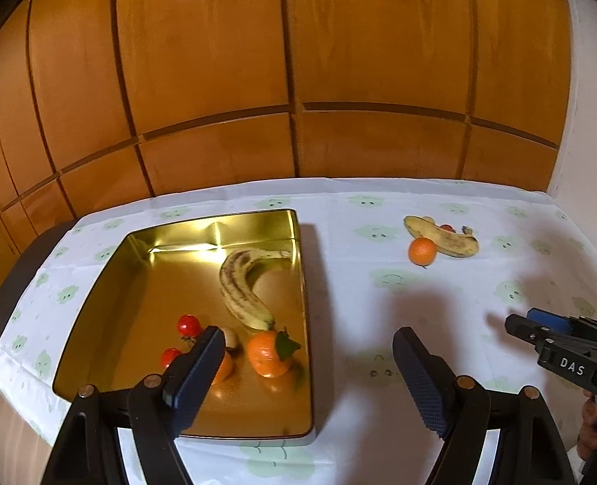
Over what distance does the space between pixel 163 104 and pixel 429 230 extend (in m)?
0.573

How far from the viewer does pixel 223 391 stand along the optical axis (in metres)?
0.204

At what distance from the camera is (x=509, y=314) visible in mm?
236

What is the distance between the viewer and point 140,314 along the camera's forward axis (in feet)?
0.921

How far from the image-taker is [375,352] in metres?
0.228

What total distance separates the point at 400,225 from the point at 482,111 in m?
0.374

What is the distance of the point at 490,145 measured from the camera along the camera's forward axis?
459 millimetres

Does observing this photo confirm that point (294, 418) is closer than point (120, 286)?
Yes

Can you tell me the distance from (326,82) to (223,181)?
0.314 meters

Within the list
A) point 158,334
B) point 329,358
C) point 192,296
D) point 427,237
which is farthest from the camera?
point 427,237

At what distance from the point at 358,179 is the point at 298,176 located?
0.131 metres

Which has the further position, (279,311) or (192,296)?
(192,296)

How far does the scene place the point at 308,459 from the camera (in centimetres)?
15.0

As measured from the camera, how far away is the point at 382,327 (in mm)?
251

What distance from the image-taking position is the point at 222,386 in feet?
0.683

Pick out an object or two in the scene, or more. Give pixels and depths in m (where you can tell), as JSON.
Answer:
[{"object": "small pale fruit", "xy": [230, 337]}, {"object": "banana", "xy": [240, 289], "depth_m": 0.264}, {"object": "gold-lined tin box", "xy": [103, 285], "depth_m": 0.274}, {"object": "leaf", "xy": [286, 346], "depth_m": 0.200}]

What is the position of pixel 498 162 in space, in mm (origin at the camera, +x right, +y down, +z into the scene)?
(505, -216, 480)

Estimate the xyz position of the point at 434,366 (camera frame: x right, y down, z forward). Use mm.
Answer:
(49, 44, 74)
